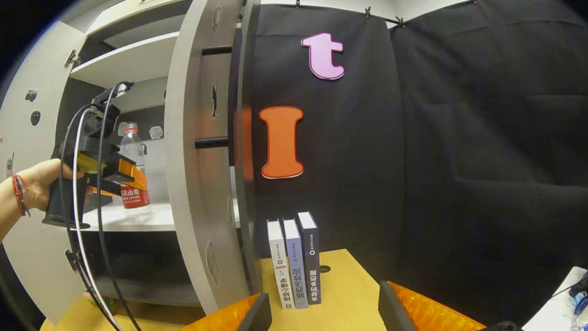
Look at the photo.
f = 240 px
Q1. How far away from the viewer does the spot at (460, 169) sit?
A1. 0.707 m or so.

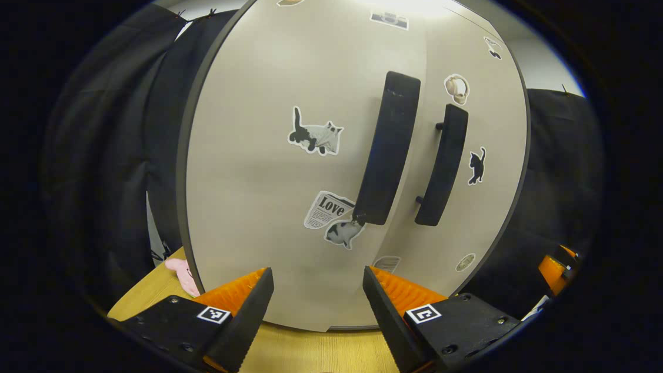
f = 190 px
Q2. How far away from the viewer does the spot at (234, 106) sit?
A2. 0.148 m or so.

